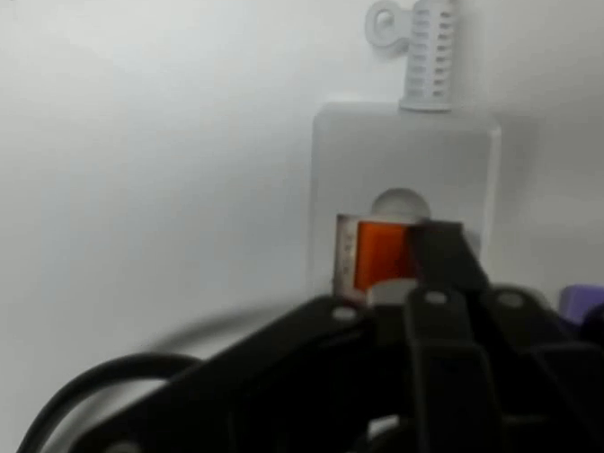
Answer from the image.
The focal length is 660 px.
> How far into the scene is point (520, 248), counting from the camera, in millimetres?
210 mm
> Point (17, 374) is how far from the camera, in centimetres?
24.3 cm
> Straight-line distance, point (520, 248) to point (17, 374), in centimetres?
18.2 cm
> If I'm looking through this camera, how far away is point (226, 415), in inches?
3.7 in
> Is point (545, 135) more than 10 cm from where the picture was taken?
yes
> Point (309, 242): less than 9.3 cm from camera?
no
